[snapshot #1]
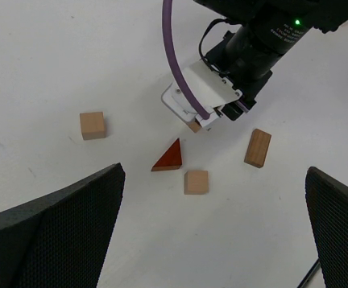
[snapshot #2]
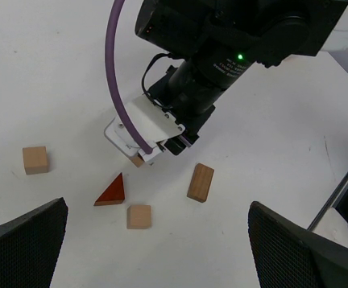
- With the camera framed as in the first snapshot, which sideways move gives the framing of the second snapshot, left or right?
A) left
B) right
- B
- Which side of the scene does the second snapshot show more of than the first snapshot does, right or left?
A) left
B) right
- B
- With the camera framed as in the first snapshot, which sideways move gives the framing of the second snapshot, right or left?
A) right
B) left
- A
